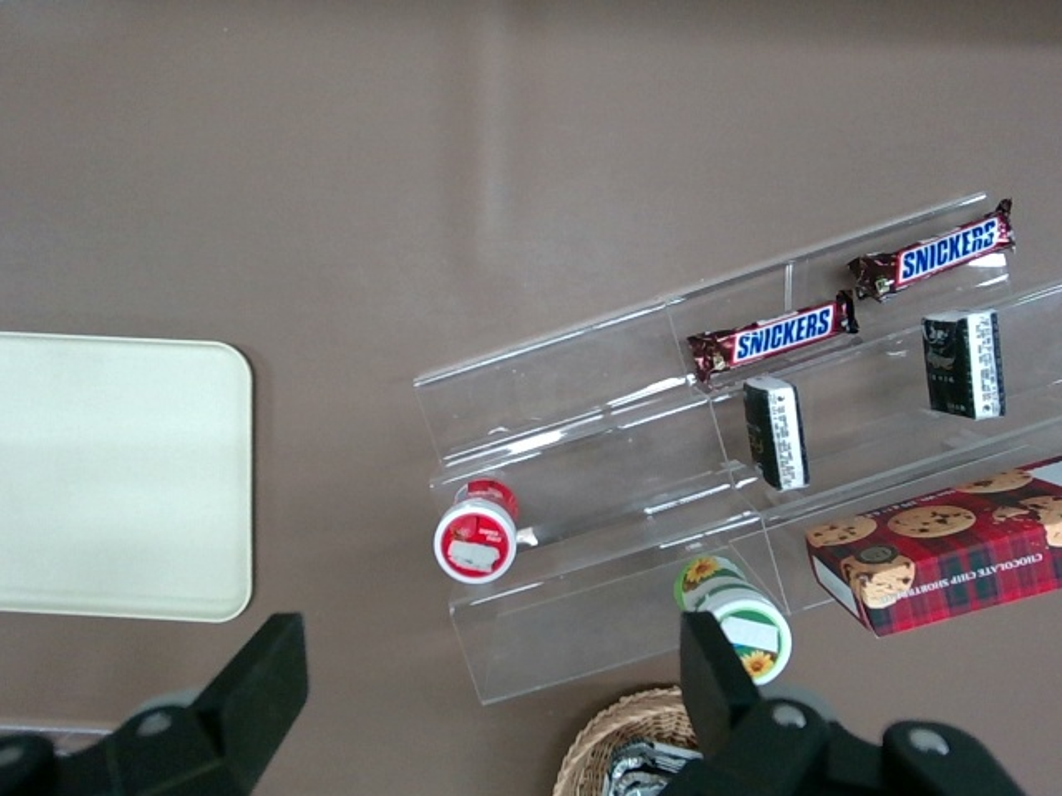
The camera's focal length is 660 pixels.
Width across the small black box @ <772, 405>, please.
The small black box @ <772, 405> is approximately 1.5 in in width.

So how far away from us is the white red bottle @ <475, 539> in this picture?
The scene depth at the white red bottle @ <475, 539> is 17.0 in.

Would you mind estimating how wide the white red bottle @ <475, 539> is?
The width of the white red bottle @ <475, 539> is 2.1 in.

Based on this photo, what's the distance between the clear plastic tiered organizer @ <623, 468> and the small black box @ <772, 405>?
Straight-line distance, the clear plastic tiered organizer @ <623, 468> to the small black box @ <772, 405>: 7.1 in.

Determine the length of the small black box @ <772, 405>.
End to end, the small black box @ <772, 405> spans about 3.0 in.

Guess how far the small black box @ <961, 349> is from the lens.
The depth of the small black box @ <961, 349> is 16.8 in.

